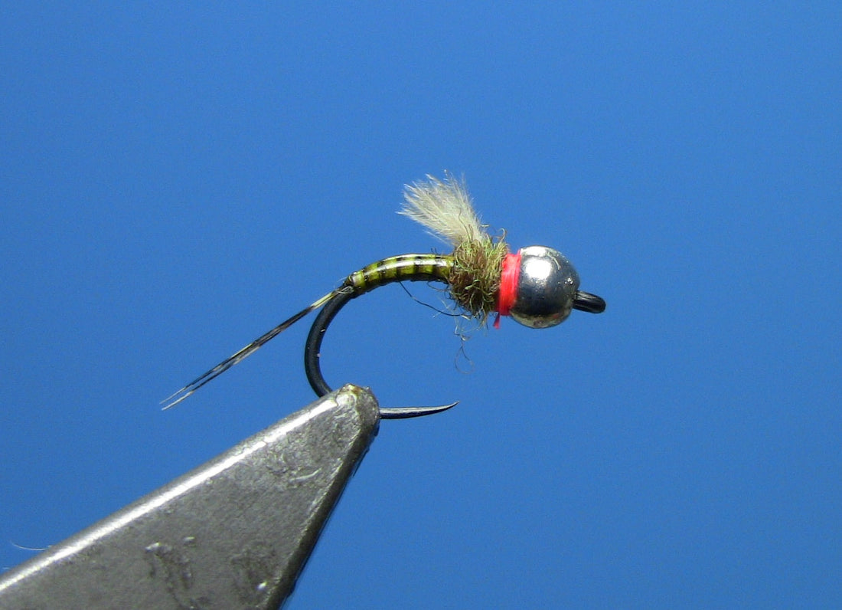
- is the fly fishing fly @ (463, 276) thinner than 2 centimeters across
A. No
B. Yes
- B
